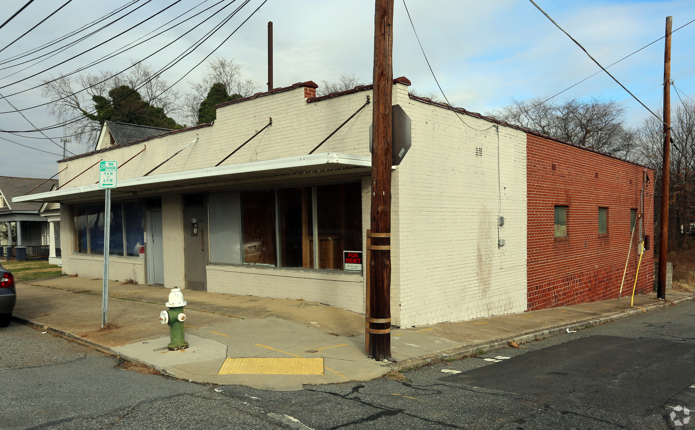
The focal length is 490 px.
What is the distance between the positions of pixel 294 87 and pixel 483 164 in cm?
469

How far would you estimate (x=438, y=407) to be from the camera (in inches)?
205

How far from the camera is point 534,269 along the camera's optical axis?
1327 cm

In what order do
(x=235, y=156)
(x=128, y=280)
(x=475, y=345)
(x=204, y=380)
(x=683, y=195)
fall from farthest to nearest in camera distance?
(x=683, y=195) > (x=128, y=280) > (x=235, y=156) > (x=475, y=345) > (x=204, y=380)

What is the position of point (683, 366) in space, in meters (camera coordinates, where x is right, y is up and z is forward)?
(4.99, -2.25, 7.31)

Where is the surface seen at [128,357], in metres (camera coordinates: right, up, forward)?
(-3.13, -2.04, 7.03)

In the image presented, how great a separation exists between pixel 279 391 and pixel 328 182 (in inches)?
209

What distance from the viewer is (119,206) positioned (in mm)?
16359

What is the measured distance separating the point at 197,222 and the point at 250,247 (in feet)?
6.89

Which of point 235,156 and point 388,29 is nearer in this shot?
point 388,29

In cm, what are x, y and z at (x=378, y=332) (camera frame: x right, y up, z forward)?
(43, -165, 691)

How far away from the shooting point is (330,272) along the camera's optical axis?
10.2 m

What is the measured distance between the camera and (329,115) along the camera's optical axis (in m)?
10.0

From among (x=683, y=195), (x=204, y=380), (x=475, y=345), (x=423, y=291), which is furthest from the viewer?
(x=683, y=195)

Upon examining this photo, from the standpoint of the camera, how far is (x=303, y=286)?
10.7m

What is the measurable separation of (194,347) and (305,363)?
1.89 m

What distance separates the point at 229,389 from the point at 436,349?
338 cm

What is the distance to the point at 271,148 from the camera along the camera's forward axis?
11211 millimetres

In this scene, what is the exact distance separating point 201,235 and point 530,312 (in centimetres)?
889

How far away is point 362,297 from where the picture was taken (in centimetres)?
957

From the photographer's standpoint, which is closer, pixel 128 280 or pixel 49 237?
pixel 128 280

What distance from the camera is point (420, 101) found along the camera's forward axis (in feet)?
31.7

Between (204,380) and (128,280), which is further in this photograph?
(128,280)
